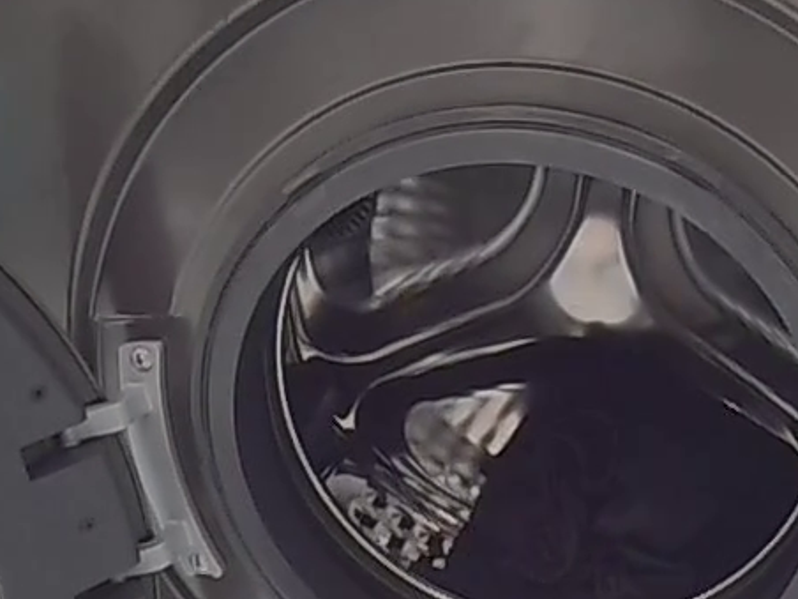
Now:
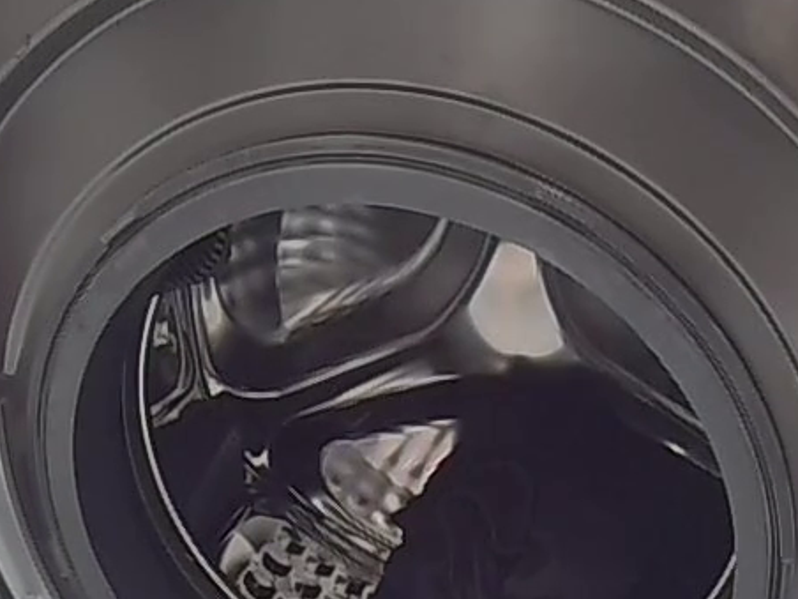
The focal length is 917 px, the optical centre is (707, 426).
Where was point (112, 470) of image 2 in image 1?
[253, 409]
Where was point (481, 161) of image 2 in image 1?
[626, 130]
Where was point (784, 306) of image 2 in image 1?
out of view
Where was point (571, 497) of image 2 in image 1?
[651, 444]
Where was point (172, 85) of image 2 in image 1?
[353, 60]
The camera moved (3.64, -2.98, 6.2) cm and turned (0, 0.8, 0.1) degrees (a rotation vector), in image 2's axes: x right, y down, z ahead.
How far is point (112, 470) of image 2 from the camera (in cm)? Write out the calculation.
Same point in image 1: (253, 409)
Lens distortion: too large to triangulate
Depth by eye ≈ 37.9 cm
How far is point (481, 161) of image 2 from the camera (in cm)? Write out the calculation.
Same point in image 1: (626, 130)
Lens distortion: too large to triangulate
Depth by eye ≈ 28.9 cm
